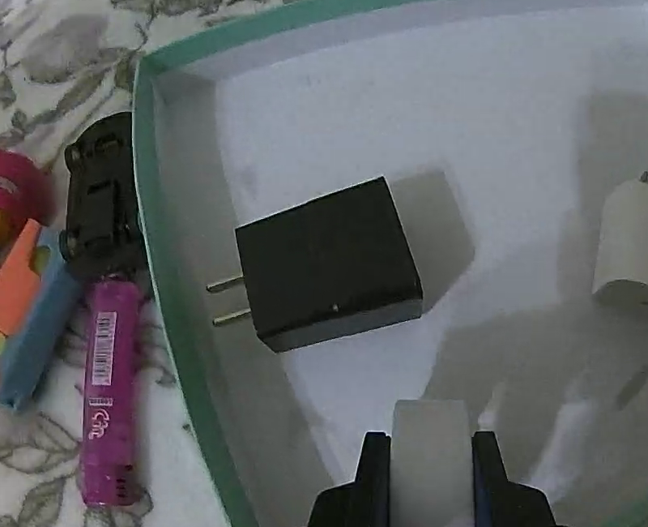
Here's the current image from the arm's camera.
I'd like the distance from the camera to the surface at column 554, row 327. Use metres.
Maybe 0.161 metres.
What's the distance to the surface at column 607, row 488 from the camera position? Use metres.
Around 0.137 metres.
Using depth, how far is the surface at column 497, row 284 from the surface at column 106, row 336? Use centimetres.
approx 14.3 centimetres
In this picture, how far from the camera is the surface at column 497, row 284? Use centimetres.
16.9 centimetres from the camera.
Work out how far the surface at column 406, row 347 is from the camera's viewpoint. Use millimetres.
Estimated at 164 millimetres.
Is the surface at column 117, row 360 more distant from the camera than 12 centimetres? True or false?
true
